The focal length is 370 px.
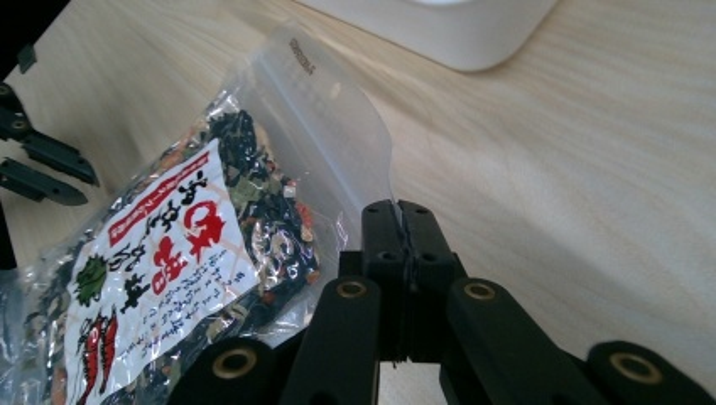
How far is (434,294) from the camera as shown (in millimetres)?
77

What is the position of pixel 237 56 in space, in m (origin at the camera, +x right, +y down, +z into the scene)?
(-0.080, -0.097, 0.243)

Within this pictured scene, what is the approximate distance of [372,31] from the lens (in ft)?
0.62

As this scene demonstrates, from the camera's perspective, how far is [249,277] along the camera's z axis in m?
0.16

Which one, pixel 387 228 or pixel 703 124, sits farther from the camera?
pixel 703 124

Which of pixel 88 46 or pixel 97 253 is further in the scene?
pixel 88 46

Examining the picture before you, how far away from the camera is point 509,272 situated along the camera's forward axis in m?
0.13

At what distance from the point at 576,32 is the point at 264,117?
0.15m

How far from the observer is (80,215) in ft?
0.85

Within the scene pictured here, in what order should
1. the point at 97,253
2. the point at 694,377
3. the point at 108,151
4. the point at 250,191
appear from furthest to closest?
the point at 108,151
the point at 97,253
the point at 250,191
the point at 694,377

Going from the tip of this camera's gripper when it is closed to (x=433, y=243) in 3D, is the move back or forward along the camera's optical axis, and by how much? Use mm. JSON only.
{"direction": "back", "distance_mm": 28}

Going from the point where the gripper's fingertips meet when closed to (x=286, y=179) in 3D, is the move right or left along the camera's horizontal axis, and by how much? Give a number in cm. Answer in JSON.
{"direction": "left", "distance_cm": 4.3}

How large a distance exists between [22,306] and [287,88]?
0.21 m

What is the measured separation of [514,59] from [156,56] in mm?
269

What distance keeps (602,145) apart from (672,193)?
2.6cm

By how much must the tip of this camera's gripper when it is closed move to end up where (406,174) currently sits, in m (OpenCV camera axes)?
(0.013, -0.019, 0.050)

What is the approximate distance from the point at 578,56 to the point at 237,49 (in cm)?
20.2

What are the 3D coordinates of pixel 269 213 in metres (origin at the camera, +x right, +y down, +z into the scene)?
(-0.040, 0.005, 0.167)

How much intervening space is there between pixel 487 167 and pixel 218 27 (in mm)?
224

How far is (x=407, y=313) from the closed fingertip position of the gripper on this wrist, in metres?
0.04

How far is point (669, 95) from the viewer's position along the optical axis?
13.0 centimetres

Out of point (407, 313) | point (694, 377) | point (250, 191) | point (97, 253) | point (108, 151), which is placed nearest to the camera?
point (407, 313)

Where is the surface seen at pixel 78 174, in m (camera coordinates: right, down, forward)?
(-0.173, -0.017, 0.226)

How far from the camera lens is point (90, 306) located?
193 millimetres

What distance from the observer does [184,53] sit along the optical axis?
27.4 centimetres

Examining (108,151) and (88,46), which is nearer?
(108,151)

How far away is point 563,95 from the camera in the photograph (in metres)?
0.14
